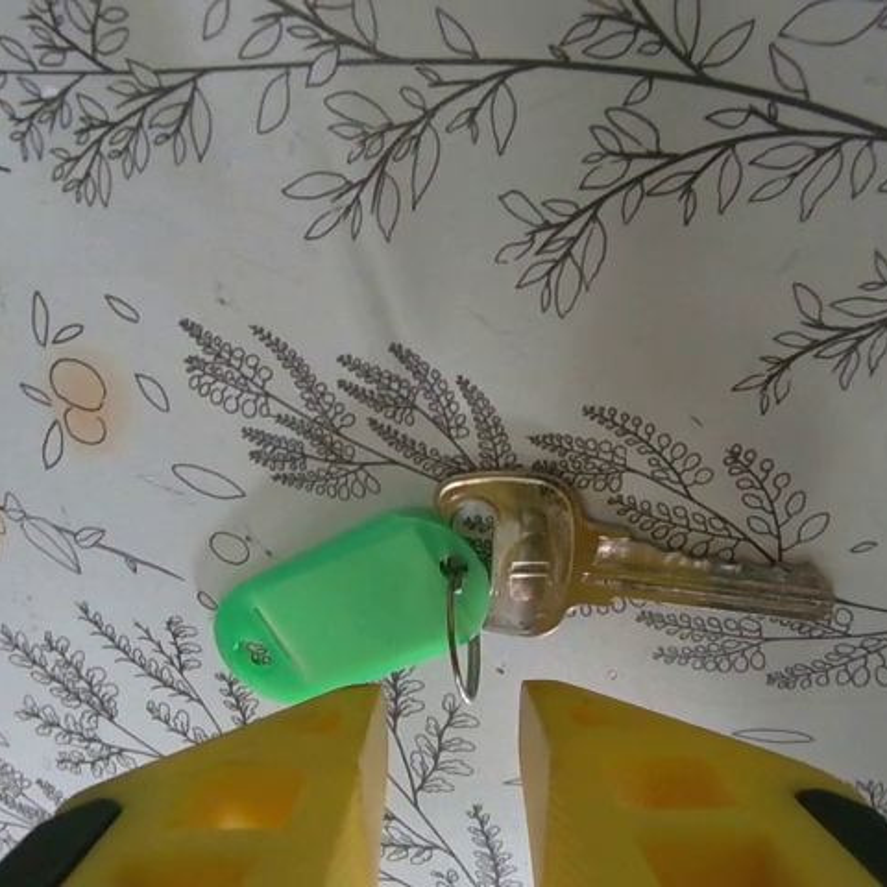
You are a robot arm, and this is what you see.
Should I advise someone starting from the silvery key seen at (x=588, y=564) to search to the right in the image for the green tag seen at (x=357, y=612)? No.
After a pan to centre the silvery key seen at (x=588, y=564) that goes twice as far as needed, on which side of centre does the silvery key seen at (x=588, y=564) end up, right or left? Left.
